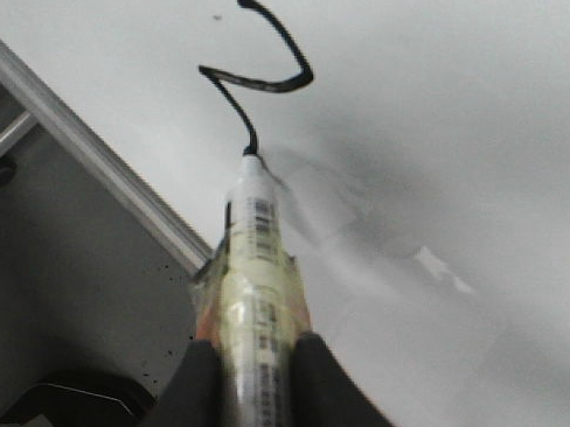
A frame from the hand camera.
So how far away from us is the stroke located at x=261, y=85 in this picture? Tell me briefly.
Answer:
The stroke located at x=261, y=85 sits 158 mm from the camera.
Tell me the distance between the stroke located at x=261, y=85 and the marker located at x=256, y=296. Answer in a sentence.
Answer:
The vector from the stroke located at x=261, y=85 to the marker located at x=256, y=296 has a length of 66 mm.
What's the distance from my viewpoint to point x=453, y=205? Tell me briefly.
Answer:
The depth of point x=453, y=205 is 135 mm.
what is distance of the marker located at x=256, y=296 to the camera
Tell me briefly.
Answer:
The depth of the marker located at x=256, y=296 is 119 mm.
Give the depth of point x=352, y=404 relative to the camera. Use a full sentence.
Answer:
The distance between the camera and point x=352, y=404 comes out to 87 mm.
For my depth test, please say which of point x=29, y=295 and point x=382, y=2 is the farther object. Answer in a sentence.
Answer:
Of the pair point x=29, y=295 and point x=382, y=2, the one farther out is point x=29, y=295.
